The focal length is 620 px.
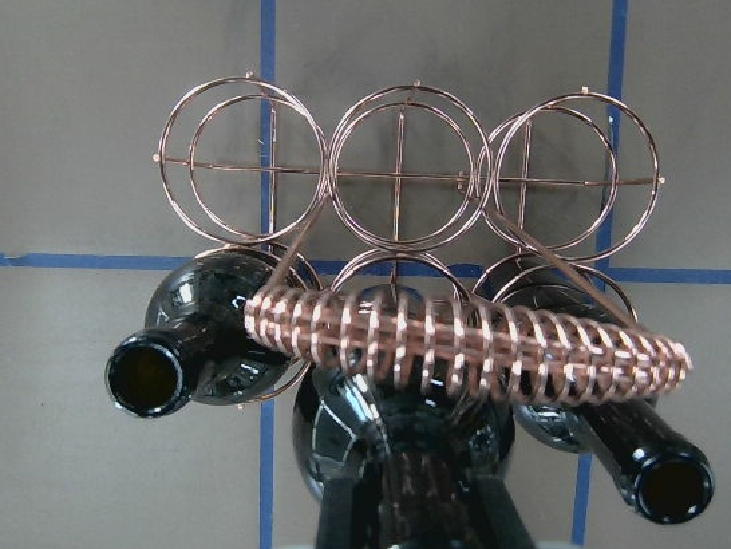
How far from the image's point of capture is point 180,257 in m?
0.446

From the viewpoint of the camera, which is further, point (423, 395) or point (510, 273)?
point (510, 273)

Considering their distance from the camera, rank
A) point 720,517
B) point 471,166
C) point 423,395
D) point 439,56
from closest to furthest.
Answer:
1. point 423,395
2. point 471,166
3. point 439,56
4. point 720,517

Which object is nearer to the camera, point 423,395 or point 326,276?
point 423,395

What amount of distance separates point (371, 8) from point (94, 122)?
0.679 feet

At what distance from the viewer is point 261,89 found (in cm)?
42.7

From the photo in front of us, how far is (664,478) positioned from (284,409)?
1.010ft

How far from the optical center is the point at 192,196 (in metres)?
0.440

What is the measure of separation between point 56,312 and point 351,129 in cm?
25.2

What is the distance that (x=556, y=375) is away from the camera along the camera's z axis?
0.119 metres

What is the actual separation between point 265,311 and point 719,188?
413 mm

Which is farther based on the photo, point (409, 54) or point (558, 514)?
point (558, 514)

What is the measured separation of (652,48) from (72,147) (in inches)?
15.97

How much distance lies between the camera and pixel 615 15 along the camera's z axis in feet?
1.368

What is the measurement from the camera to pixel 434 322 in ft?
0.388

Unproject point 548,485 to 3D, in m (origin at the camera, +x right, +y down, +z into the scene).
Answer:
(0.138, 0.160, 0.465)

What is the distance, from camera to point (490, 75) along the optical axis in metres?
0.424

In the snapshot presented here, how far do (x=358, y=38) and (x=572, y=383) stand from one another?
35.6cm

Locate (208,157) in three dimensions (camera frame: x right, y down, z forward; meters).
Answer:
(-0.110, -0.082, 0.436)

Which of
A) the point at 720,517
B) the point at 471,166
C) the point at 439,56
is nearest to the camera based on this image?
the point at 471,166

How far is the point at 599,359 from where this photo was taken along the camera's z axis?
12.0 centimetres

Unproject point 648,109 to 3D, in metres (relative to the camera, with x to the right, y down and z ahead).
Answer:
(0.195, -0.114, 0.425)

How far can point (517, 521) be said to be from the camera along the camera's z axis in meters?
0.132
